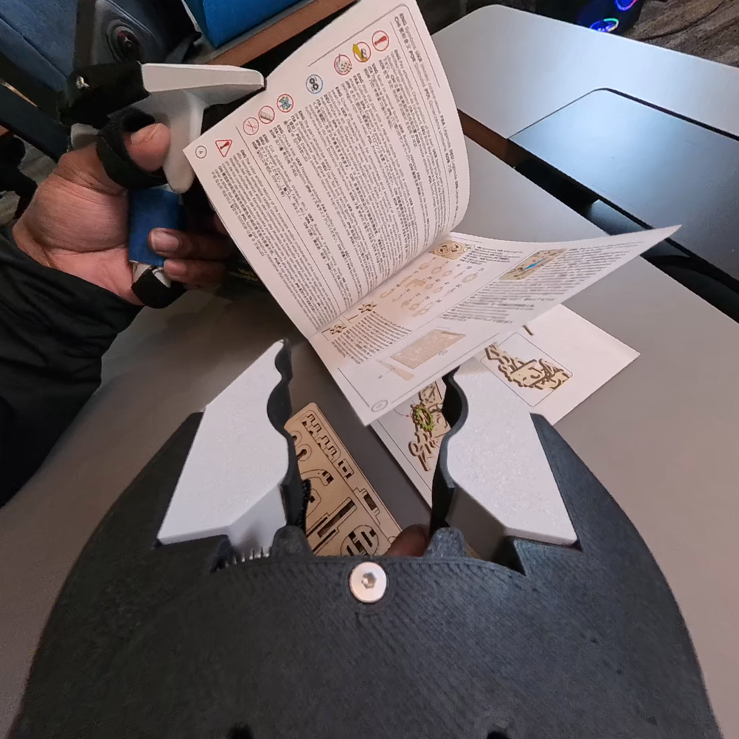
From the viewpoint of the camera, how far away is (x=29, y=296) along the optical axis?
0.202m

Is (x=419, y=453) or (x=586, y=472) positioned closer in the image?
(x=586, y=472)

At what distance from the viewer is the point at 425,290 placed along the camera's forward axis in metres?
0.205

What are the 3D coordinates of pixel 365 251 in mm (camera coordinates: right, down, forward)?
(-3, -75, 198)

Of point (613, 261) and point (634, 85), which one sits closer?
point (613, 261)

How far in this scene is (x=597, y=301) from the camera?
19.1cm

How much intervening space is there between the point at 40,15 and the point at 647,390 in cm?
107.3

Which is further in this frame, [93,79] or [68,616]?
[93,79]

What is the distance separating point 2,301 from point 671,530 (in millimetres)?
390

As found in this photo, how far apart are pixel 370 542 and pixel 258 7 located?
102.8 centimetres

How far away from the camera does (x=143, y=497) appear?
2.61 inches

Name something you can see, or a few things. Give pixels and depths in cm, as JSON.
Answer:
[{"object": "loose printed sheet", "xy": [559, 360], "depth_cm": 18.1}, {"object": "grey table", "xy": [640, 440], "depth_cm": 15.3}, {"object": "dark panel", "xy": [640, 139], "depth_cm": 23.9}, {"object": "booklet", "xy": [360, 180], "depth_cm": 18.0}, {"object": "laser-cut wooden sheet", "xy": [331, 471], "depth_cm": 18.2}]

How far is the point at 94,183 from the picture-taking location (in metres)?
0.187

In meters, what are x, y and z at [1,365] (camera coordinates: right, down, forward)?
(-0.246, -0.003, 0.207)

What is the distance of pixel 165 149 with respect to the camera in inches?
6.94

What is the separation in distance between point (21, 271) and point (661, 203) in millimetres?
424

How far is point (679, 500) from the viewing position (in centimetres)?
13.9

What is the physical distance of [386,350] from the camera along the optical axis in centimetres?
16.2
